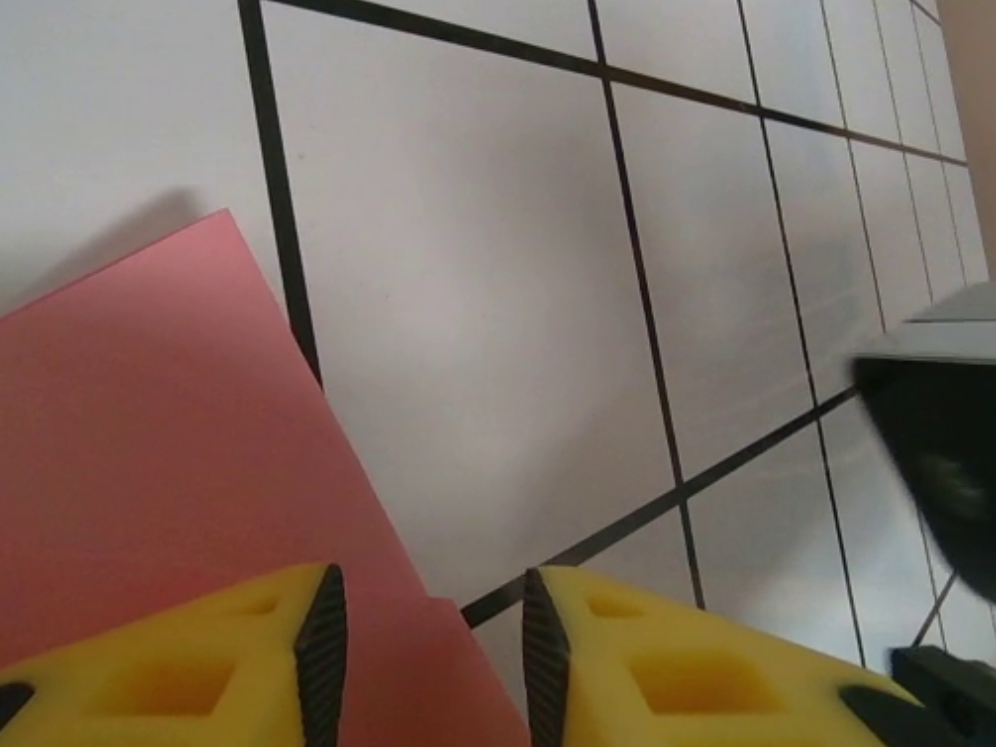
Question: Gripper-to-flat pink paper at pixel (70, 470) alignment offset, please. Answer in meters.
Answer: Left 0.040 m; up 0.020 m

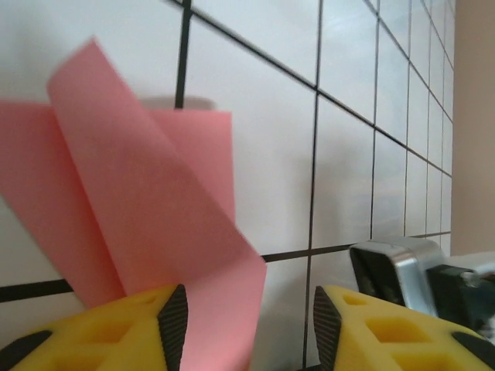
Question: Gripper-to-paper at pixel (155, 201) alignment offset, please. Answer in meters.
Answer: Left 0.031 m; up 0.024 m

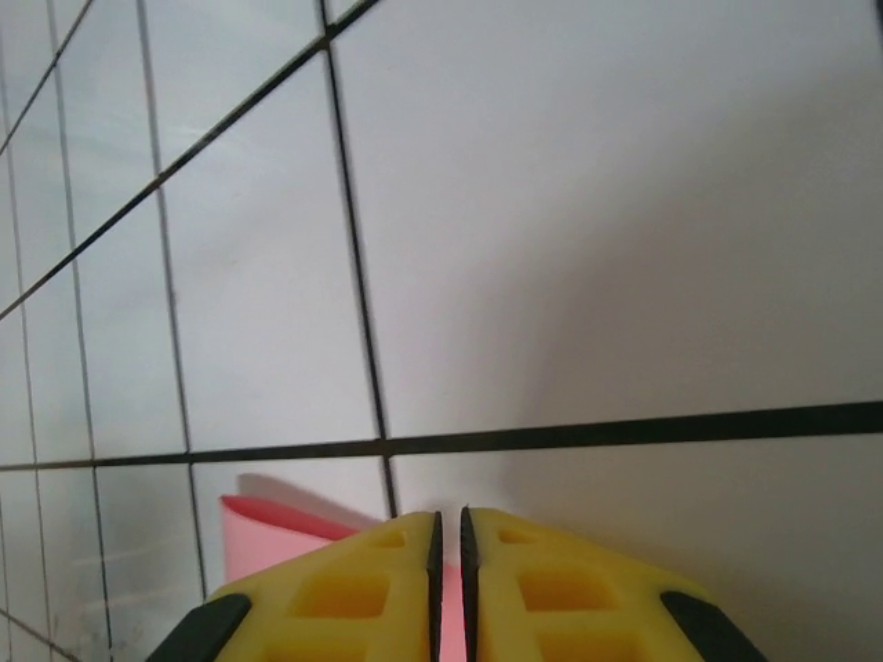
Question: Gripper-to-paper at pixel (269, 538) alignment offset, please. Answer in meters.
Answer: Left 0.049 m; down 0.042 m

